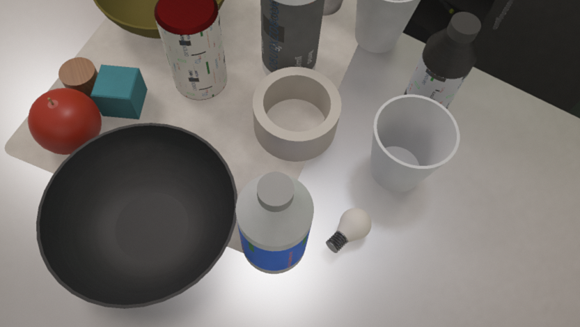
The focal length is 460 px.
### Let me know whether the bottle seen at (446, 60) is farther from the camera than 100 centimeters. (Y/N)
N

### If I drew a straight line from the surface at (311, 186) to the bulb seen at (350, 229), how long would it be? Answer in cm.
7.6

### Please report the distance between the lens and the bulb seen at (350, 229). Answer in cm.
47.5

